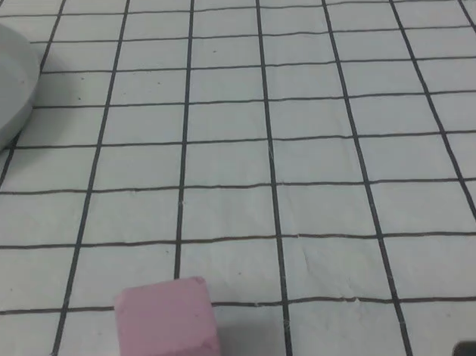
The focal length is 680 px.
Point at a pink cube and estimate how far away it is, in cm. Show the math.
Pixel: (163, 311)
Endpoints: (120, 354), (217, 337)
Apparent size = sqrt((217 - 120)^2 + (354 - 337)^2) = 98 px
Physical size ≈ 3.4 cm
Depth = focal length * physical size / apparent size = 680 * 3.4 / 98 = 23.6 cm
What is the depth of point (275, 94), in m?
0.42
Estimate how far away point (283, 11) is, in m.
0.50
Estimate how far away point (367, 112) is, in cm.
40.2
